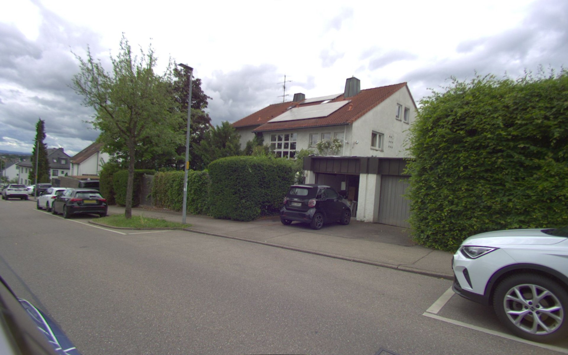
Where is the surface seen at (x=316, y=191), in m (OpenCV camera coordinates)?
(1.32, 0.52, 10.51)

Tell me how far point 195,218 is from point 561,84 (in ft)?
44.5

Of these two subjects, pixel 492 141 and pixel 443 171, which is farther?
pixel 443 171

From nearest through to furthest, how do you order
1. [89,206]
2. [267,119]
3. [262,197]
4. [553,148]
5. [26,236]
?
[553,148]
[26,236]
[262,197]
[89,206]
[267,119]

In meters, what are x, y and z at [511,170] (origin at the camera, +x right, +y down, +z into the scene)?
(4.93, -0.12, 6.27)

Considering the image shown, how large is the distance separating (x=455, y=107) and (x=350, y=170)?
6.31 meters

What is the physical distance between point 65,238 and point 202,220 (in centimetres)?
542

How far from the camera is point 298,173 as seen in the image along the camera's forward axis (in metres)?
16.3

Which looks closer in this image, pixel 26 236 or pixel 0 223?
pixel 26 236

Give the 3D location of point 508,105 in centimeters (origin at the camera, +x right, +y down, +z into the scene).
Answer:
(527, -159, 680)

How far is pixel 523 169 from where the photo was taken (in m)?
6.23

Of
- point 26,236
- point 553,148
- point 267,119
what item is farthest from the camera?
point 267,119

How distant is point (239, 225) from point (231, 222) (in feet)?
3.21

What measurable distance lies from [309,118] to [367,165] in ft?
30.9

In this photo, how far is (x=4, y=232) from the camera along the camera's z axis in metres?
10.2

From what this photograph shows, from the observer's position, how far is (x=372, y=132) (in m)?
19.4

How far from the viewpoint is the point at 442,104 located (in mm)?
7546

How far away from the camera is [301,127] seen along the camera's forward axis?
64.6ft

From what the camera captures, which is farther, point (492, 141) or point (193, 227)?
point (193, 227)

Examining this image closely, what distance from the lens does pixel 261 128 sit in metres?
23.6

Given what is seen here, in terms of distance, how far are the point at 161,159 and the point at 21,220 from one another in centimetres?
1119

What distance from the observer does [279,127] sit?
71.4 ft

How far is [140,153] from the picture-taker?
26236 millimetres
